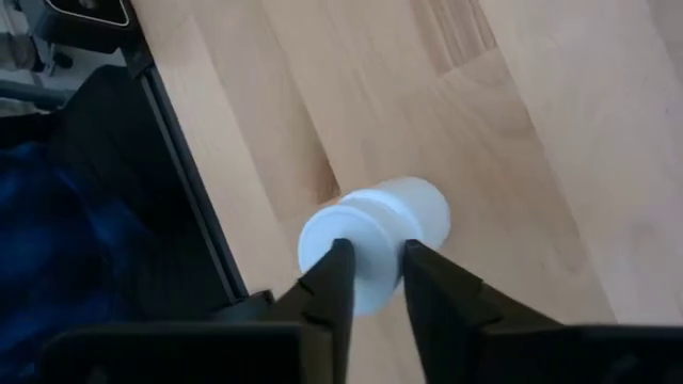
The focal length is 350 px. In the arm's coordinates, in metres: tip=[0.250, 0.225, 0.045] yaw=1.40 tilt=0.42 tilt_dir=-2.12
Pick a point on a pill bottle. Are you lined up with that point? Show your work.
Pill bottle: pixel (376, 240)
Where the gripper would land: (376, 252)
Offset right in the picture: about 0.003 m
Offset up in the picture: about 0.008 m
Picture right, in the arm's axes = (cos(yaw), sin(yaw)) = (cos(1.40), sin(1.40)) = (0.170, 0.985)
Picture up, in the arm's axes = (-sin(yaw), cos(yaw)) = (-0.985, 0.170)
Move = offset right * picture right + offset up * picture up = 0.003 * (0.170, 0.985) + 0.008 * (-0.985, 0.170) = (-0.007, 0.004) m
New position = tip + move = (0.250, 0.225) + (-0.007, 0.004) = (0.243, 0.229) m
Length of the move = sqrt((-0.007)^2 + 0.004^2) = 0.008 m
Lined up (within 0.02 m)? 0.008 < 0.02, so yes
